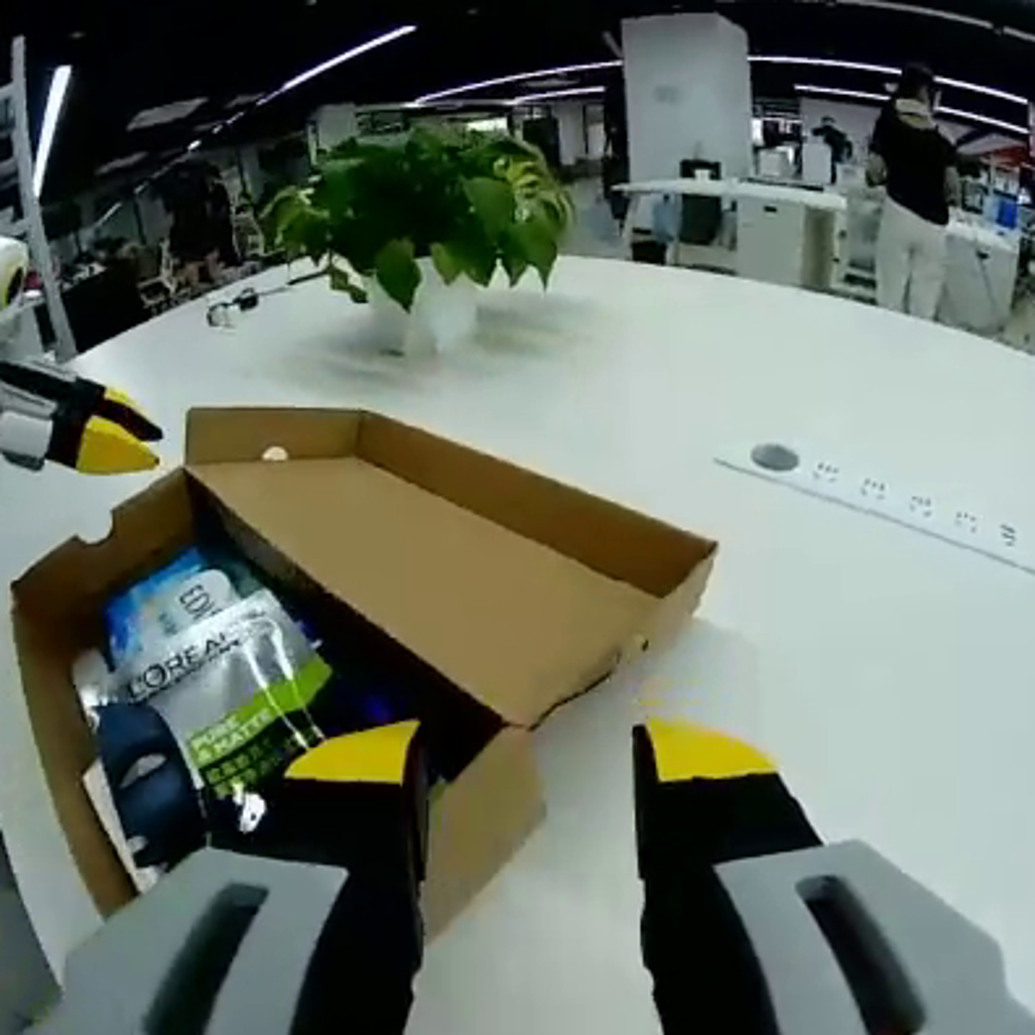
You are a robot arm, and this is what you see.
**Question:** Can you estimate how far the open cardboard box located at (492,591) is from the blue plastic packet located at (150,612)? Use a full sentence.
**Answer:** Measured point to point, the blue plastic packet located at (150,612) and the open cardboard box located at (492,591) are 224 mm apart.

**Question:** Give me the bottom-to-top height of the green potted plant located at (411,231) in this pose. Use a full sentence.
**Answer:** In this pose, the height of the green potted plant located at (411,231) is 254 mm.

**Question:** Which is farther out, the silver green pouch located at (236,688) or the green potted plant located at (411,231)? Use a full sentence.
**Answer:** Of the silver green pouch located at (236,688) and the green potted plant located at (411,231), the one sitting further away is the green potted plant.

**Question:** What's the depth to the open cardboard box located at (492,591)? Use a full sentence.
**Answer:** Measured from the camera, the open cardboard box located at (492,591) is 252 mm away.

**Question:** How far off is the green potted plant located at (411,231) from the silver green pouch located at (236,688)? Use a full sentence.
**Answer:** The Euclidean distance from the silver green pouch located at (236,688) to the green potted plant located at (411,231) measures 504 mm.

